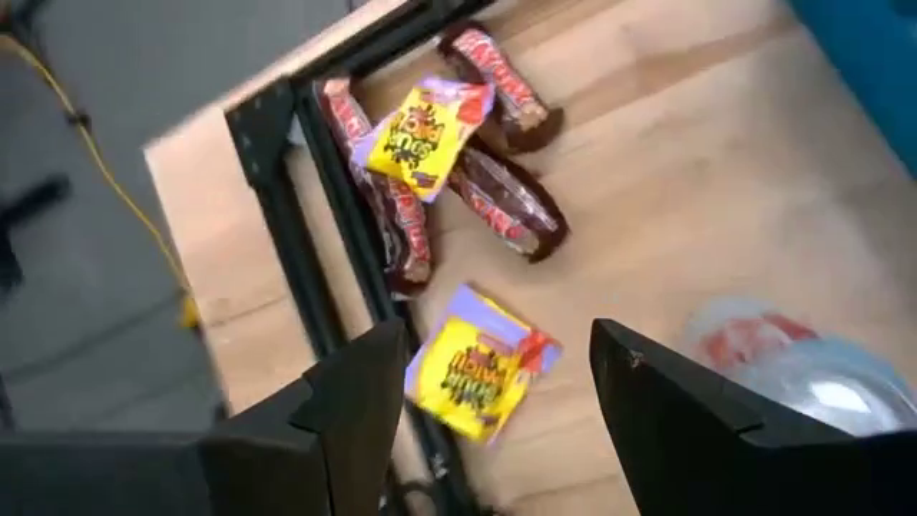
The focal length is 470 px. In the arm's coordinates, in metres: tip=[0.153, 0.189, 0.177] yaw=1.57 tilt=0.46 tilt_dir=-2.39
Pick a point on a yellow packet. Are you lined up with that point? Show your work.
Yellow packet: pixel (409, 149)
Where the gripper would land: (577, 286)
Error right in the image ≈ -0.093 m
Error up in the image ≈ 0.083 m
Image right, in the arm's axes = (cos(yaw), sin(yaw)) = (cos(1.57), sin(1.57)) = (0.001, 1.000)
Image up, in the arm's axes = (-sin(yaw), cos(yaw)) = (-1.000, 0.001)
Move = error right × image right + error up × image up = -0.093 × (0.001, 1.000) + 0.083 × (-1.000, 0.001) = (-0.083, -0.093) m
Target = tip + move = (0.153, 0.189) + (-0.083, -0.093) = (0.070, 0.096) m
Distance to move = √((-0.083)² + (-0.093)²) = 0.125 m
Lined up (within 0.02 m)? 0.125 ≥ 0.02, so no
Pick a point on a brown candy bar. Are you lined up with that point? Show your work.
Brown candy bar: pixel (530, 121)
Where the gripper would land: (577, 286)
Error right in the image ≈ -0.023 m
Error up in the image ≈ 0.098 m
Image right, in the arm's axes = (cos(yaw), sin(yaw)) = (cos(1.57), sin(1.57)) = (0.001, 1.000)
Image up, in the arm's axes = (-sin(yaw), cos(yaw)) = (-1.000, 0.001)
Move = error right × image right + error up × image up = -0.023 × (0.001, 1.000) + 0.098 × (-1.000, 0.001) = (-0.098, -0.023) m
Target = tip + move = (0.153, 0.189) + (-0.098, -0.023) = (0.055, 0.166) m
Distance to move = √((-0.098)² + (-0.023)²) = 0.101 m
Lined up (within 0.02 m)? 0.101 ≥ 0.02, so no
